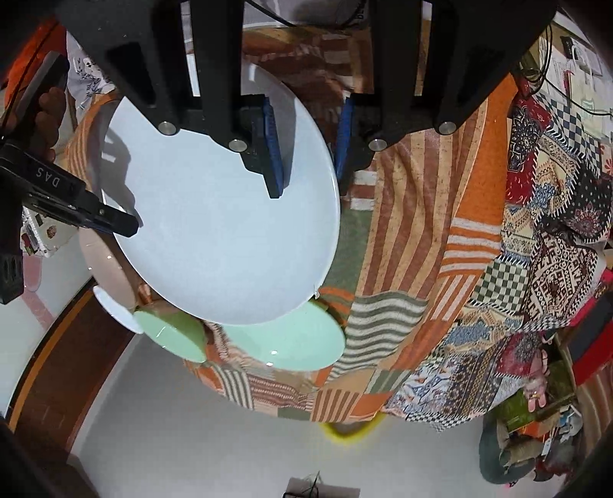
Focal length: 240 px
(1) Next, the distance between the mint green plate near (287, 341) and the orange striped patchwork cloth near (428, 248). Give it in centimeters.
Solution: approx. 24.2 cm
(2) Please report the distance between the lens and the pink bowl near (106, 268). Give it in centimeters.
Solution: approx. 30.3 cm
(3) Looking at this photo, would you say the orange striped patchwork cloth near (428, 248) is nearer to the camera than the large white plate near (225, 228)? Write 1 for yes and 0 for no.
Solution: 0
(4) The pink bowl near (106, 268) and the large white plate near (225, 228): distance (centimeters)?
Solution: approx. 33.7 cm
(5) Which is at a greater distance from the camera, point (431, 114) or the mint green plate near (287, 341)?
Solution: the mint green plate near (287, 341)
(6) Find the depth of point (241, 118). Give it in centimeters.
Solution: approx. 6.9 cm
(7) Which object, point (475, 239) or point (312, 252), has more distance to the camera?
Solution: point (475, 239)
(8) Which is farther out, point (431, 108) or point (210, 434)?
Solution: point (210, 434)
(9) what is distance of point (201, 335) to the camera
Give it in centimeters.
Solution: approx. 32.0 cm
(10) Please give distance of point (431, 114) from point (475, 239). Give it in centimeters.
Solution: approx. 22.0 cm
